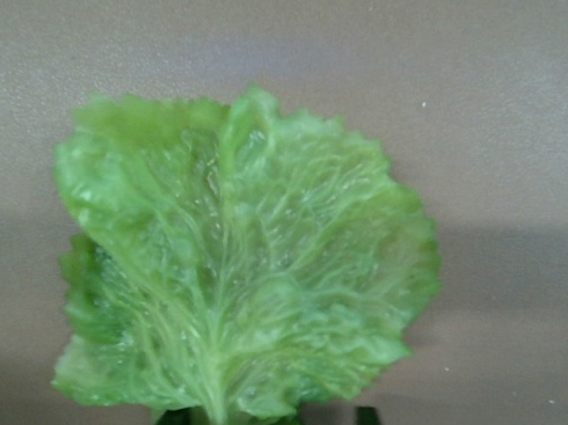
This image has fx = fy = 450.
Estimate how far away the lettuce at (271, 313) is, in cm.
12.6
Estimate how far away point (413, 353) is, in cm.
15.9
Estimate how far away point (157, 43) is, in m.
0.138
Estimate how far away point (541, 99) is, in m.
0.145
